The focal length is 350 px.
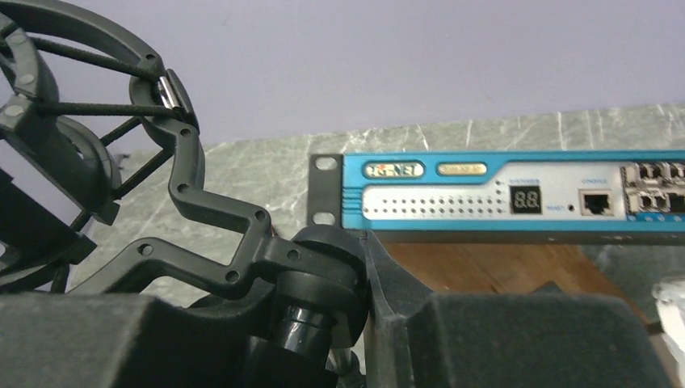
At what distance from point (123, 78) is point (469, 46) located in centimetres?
53.5

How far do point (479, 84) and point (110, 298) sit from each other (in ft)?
1.96

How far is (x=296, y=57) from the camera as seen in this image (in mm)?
518

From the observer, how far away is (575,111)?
0.60 metres

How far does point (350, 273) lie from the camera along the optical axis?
0.11m

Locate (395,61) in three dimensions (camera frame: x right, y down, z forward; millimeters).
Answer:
(70, -196, 523)

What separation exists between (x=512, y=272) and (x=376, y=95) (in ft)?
1.09

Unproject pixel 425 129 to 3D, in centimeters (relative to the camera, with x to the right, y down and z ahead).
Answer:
(13.3, -10.9, 60.9)

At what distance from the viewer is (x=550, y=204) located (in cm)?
18.5

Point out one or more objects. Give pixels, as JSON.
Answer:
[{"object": "shock mount", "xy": [97, 121]}]

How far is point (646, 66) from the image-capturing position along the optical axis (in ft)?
1.75

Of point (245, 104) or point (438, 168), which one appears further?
point (245, 104)

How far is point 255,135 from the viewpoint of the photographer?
63.7 cm

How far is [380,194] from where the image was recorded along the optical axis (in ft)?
0.63

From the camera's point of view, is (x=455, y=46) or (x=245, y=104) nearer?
(x=455, y=46)

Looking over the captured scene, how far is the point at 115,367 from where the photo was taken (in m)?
0.03

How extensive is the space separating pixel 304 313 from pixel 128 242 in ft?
1.80

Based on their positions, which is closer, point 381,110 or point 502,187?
point 502,187
